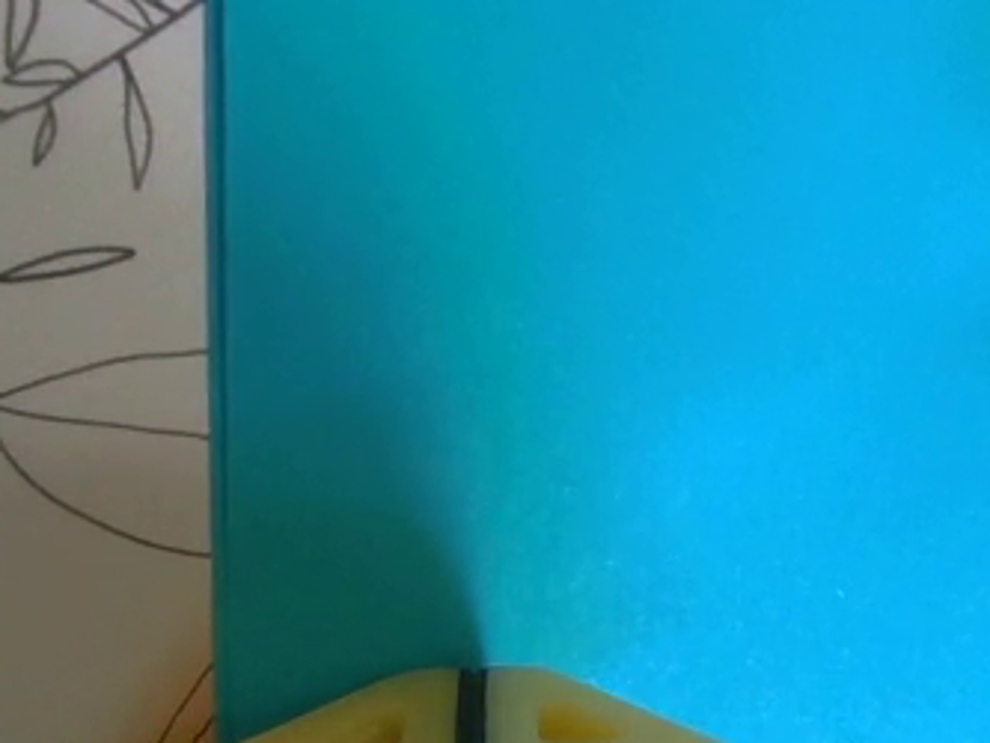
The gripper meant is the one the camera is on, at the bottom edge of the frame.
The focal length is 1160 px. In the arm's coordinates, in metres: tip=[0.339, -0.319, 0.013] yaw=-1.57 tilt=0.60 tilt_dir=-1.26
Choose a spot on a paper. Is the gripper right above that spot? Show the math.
Paper: at (643, 239)
Spot straight below the gripper: (460, 716)
Error right in the picture ≈ 0.017 m
Error up in the picture ≈ 0.037 m
Picture right, in the arm's axes = (cos(yaw), sin(yaw)) = (cos(-1.57), sin(-1.57)) = (0.001, -1.000)
Picture up, in the arm's axes = (-sin(yaw), cos(yaw)) = (1.000, 0.001)
Move = error right · picture right + error up · picture up = 0.017 · (0.001, -1.000) + 0.037 · (1.000, 0.001) = (0.037, -0.017) m
Goal = tip + move = (0.339, -0.319) + (0.037, -0.017) = (0.376, -0.336) m
Length of the move = √(0.037² + (-0.017)²) = 0.041 m
Lined up (within 0.02 m)? 0.041 ≥ 0.02, so no
